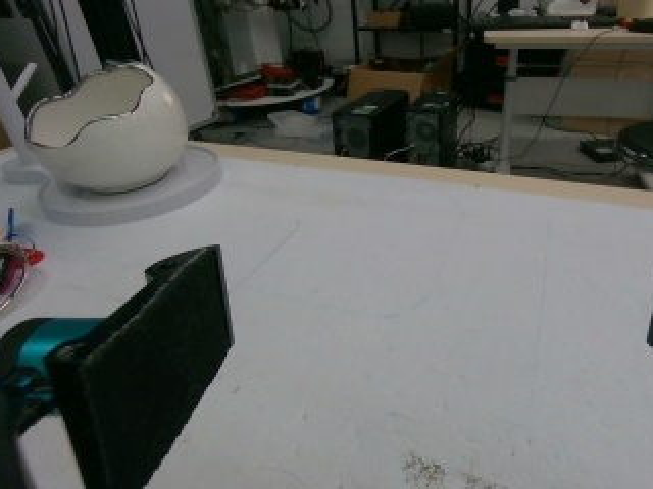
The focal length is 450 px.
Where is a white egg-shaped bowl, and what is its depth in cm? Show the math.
Position in the image: (107, 129)
Edges: (47, 169), (175, 97)
Span in the image = √((175 - 47)² + (169 - 97)²) = 147 px
True span ≈ 12.3 cm
Distance from the camera = focal length × true span / span in the image = 450 × 12.3 / 147 = 37.7 cm
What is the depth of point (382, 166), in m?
0.497
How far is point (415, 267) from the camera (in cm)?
32.1
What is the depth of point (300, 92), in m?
2.864
